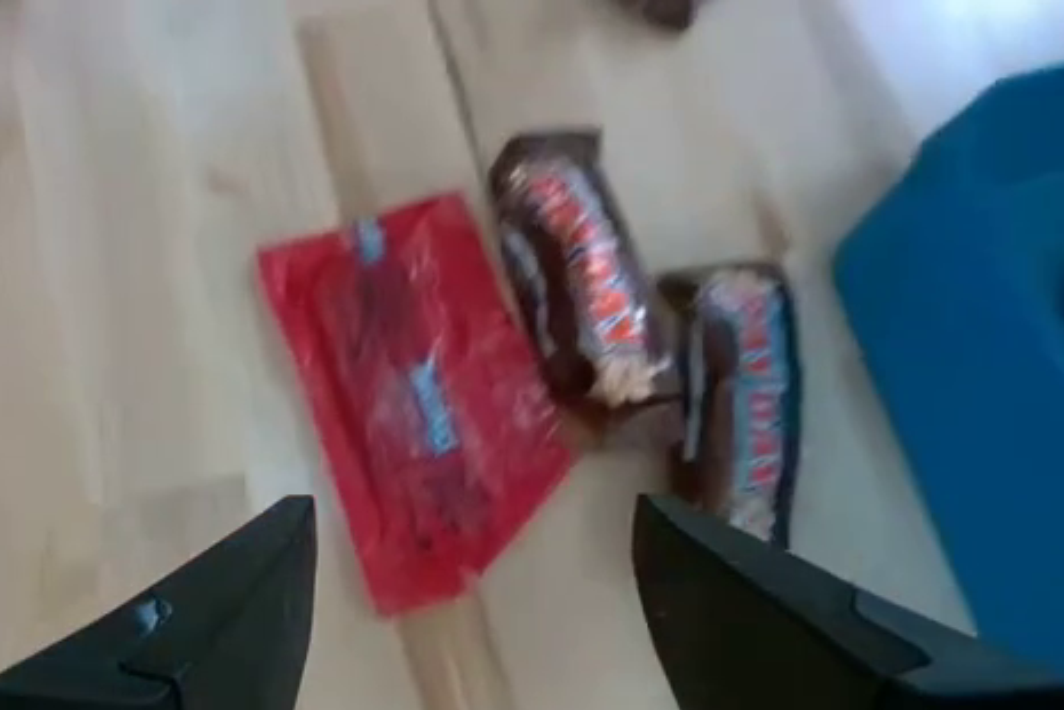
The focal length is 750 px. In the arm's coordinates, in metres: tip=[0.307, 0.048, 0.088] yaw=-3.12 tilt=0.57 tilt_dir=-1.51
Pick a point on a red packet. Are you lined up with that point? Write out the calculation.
Red packet: pixel (451, 459)
Going straight down, the gripper lands at: (474, 550)
Gap right in the picture: about -0.006 m
Gap up in the picture: about 0.024 m
Picture right, in the arm's axes = (cos(yaw), sin(yaw)) = (cos(-3.12), sin(-3.12)) = (-1.000, -0.022)
Picture up, in the arm's axes = (-sin(yaw), cos(yaw)) = (0.022, -1.000)
Move = gap right * picture right + gap up * picture up = -0.006 * (-1.000, -0.022) + 0.024 * (0.022, -1.000) = (0.007, -0.024) m
New position = tip + move = (0.307, 0.048) + (0.007, -0.024) = (0.314, 0.024) m
Distance to move = sqrt(0.007^2 + (-0.024)^2) = 0.025 m
Lined up (within 0.02 m)? 0.025 >= 0.02, so no
